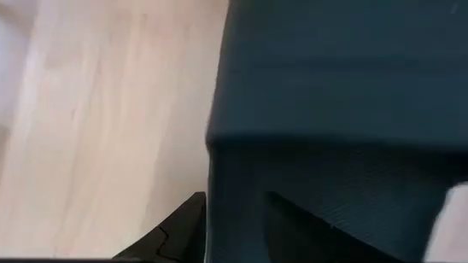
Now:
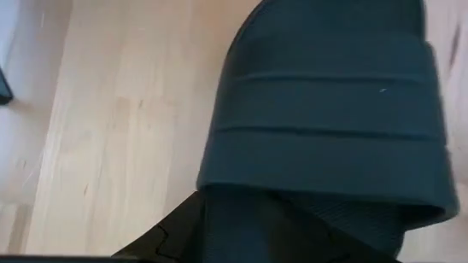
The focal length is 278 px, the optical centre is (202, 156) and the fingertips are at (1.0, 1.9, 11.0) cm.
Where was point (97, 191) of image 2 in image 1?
[87, 116]
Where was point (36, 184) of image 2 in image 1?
[16, 102]
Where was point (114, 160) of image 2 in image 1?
[108, 81]
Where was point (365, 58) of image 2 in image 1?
out of view
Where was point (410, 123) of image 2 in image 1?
out of view
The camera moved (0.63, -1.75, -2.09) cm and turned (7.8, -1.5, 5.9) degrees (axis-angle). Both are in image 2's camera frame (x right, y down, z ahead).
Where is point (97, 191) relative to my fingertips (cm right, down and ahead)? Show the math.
In image 1: (87, 116)
Lens distortion: small
With the camera's turn undone = (87, 116) rotated by (-7.8, 1.5, -5.9) degrees = (95, 166)
Disparity in y = 166 - 191 = -25 px
Pixels from centre = 166 - 156 = 10 px
Depth = (focal length * move down - pixels from centre * move ahead) / disparity = (278 * (-1.75) - 10 * (-2.09)) / (-25) = (-486.5 - (-20.9)) / (-25) = -465.6 / (-25) = 18.6 cm
Right of the camera = (x - centre x) * depth / focal length = (97 - 202) * 18.6 / 278 = -7.0 cm
Down from the camera = (y - centre y) * depth / focal length = (191 - 156) * 18.6 / 278 = 2.3 cm
From the fingertips = (right, down, depth) - fingertips = (-7.0, 2.3, 18.6) - (1.0, 1.9, 11.0) = (-8.0, 0.4, 7.6) cm
If I closed now, would that point be between the fingertips? no
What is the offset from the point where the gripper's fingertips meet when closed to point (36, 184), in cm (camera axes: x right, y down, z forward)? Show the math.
In image 1: (16, 102)
Lens distortion: small
With the camera's turn undone = (16, 102) rotated by (-7.8, 1.5, -5.9) degrees = (26, 159)
Disparity in y = 159 - 184 = -25 px
Pixels from centre = 159 - 156 = 3 px
Depth = (focal length * move down - pixels from centre * move ahead) / disparity = (278 * (-1.75) - 3 * (-2.09)) / (-25) = (-486.5 - (-6.27)) / (-25) = -480.23 / (-25) = 19.2 cm
Right of the camera = (x - centre x) * depth / focal length = (36 - 202) * 19.2 / 278 = -11.5 cm
Down from the camera = (y - centre y) * depth / focal length = (184 - 156) * 19.2 / 278 = 1.9 cm
From the fingertips = (right, down, depth) - fingertips = (-11.5, 1.9, 19.2) - (1.0, 1.9, 11.0) = (-12.5, 0.0, 8.2) cm
If I closed now, would that point be between the fingertips? no
